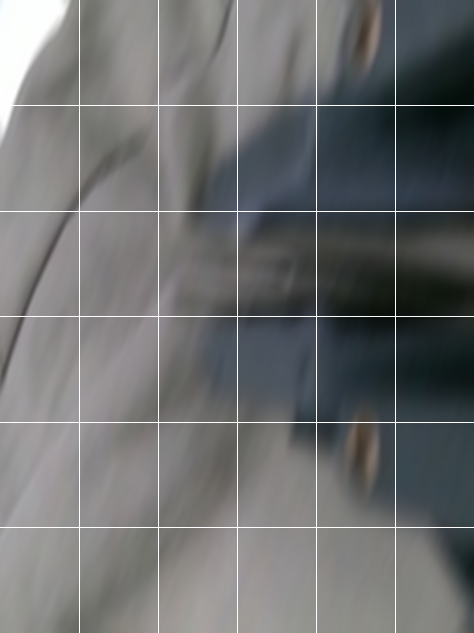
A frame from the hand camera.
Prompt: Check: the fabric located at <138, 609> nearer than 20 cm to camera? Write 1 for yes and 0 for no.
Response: 1

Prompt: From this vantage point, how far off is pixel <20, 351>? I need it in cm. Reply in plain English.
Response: Approximately 13.4 cm.

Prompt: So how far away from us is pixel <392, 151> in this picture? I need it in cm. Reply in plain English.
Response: 7.7 cm.

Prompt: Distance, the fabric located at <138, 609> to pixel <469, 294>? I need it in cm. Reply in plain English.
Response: I'd say 8.0 cm.

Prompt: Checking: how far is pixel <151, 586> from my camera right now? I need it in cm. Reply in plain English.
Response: About 12.1 cm from the camera.

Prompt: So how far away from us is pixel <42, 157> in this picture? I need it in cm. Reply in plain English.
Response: Approximately 12.5 cm.

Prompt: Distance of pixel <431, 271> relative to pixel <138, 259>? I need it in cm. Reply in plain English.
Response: About 4.9 cm.

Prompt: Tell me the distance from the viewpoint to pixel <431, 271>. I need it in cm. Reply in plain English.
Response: 9.4 cm, roughly.

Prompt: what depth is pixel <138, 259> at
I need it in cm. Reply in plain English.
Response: I'd say 11.7 cm.

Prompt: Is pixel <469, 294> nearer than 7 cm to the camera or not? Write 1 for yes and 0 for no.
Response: 0

